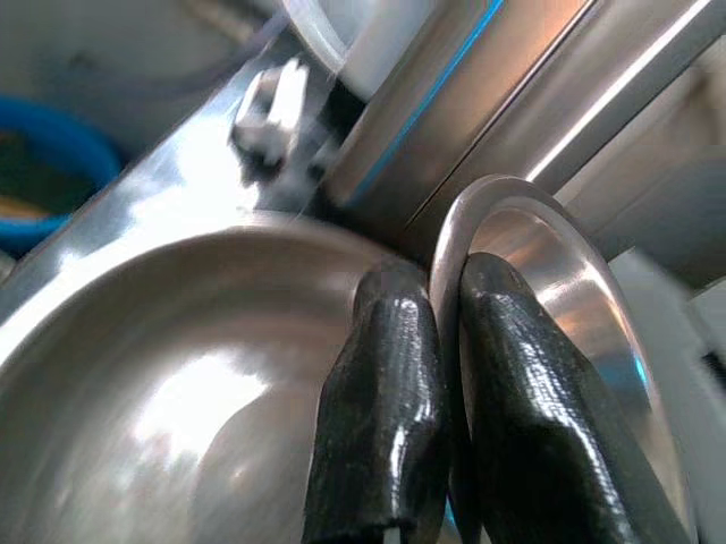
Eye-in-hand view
Q: What's the z-distance of the surface at (x=546, y=281) from the camera?
A: Roughly 7.2 inches from the viewpoint.
Q: Does the surface at (x=62, y=424) appear deeper in the image than the surface at (x=430, y=343)? Yes or no?
A: Yes.
Q: Given the surface at (x=146, y=195) and the surface at (x=114, y=285), return the one farther from the camera.
A: The surface at (x=146, y=195), it's more distant.
Q: The surface at (x=683, y=314): less than 6 inches from camera? Yes or no?
A: No.
Q: Camera-to-surface at (x=250, y=243) range?
A: It's 6.5 inches away.
